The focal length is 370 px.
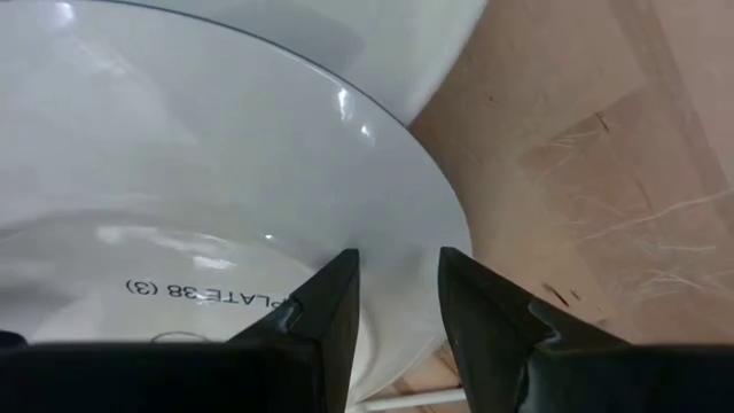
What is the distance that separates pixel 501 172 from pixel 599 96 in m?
0.036

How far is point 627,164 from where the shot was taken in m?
0.117

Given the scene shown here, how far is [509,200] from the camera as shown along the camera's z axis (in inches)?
5.12

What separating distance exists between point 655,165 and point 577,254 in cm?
3.8

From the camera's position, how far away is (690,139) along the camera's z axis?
0.111m

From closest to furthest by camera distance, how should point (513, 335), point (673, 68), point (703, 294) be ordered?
point (513, 335)
point (673, 68)
point (703, 294)

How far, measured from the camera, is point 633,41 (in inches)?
4.04

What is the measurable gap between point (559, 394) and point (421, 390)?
145mm

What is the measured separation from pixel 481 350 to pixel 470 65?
0.268 feet

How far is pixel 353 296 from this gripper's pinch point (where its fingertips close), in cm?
2.5

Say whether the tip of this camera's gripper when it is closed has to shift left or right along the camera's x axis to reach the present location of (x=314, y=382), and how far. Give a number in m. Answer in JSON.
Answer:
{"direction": "left", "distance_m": 0.018}

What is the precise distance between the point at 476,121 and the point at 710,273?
0.099 m

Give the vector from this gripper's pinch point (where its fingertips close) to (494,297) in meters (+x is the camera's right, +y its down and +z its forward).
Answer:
(0.015, 0.000, -0.036)

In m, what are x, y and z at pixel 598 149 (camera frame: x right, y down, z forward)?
(0.073, -0.018, 0.117)

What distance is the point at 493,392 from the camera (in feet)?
0.239

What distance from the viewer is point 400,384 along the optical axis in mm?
181

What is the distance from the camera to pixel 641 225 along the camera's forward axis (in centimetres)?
12.5

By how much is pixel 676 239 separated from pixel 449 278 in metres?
0.089

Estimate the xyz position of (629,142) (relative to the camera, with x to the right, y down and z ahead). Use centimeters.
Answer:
(8.1, -2.0, 11.4)

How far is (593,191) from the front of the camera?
0.123m

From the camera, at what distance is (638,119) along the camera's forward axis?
0.111 metres

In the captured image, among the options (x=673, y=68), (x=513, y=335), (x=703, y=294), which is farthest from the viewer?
(x=703, y=294)

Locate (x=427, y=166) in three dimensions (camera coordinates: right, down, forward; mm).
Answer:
(17, -11, 104)

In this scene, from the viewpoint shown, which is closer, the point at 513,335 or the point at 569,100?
the point at 513,335

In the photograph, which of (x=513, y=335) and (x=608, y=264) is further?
(x=608, y=264)

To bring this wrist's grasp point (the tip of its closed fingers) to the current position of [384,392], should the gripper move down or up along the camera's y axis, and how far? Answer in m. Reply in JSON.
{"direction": "down", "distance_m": 0.076}

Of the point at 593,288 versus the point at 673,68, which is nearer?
the point at 673,68
